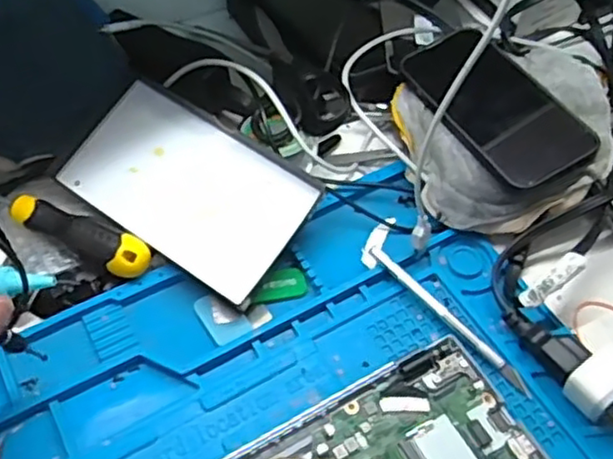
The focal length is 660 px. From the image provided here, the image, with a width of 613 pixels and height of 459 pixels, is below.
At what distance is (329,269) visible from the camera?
463 millimetres

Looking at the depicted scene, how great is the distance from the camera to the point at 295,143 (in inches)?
18.98

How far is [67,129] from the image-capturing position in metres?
0.501

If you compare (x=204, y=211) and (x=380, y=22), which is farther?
(x=380, y=22)

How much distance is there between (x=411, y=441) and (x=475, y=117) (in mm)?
234

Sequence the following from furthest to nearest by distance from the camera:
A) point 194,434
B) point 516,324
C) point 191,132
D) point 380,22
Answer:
point 380,22 > point 191,132 > point 516,324 > point 194,434

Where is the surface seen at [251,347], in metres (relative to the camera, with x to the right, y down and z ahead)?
(-0.035, 0.076, 0.430)

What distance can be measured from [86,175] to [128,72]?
0.098 m

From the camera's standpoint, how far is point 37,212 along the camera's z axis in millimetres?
451

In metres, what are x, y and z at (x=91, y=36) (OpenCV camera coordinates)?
(-0.167, -0.150, 0.505)

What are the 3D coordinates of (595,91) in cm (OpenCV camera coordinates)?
(21.2, -10.2, 48.9)

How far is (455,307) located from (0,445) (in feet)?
0.971

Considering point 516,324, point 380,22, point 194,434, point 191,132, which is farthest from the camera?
point 380,22

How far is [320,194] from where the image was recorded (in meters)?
0.451

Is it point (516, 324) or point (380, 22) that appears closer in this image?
point (516, 324)

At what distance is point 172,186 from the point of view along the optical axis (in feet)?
1.573

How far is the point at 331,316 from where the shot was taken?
44.8 cm

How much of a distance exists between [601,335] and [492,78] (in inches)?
7.76

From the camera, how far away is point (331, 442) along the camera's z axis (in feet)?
1.270

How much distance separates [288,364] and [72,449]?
5.34 inches

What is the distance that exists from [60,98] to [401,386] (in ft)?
1.084

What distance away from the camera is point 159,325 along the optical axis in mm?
434

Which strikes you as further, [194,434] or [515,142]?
[515,142]
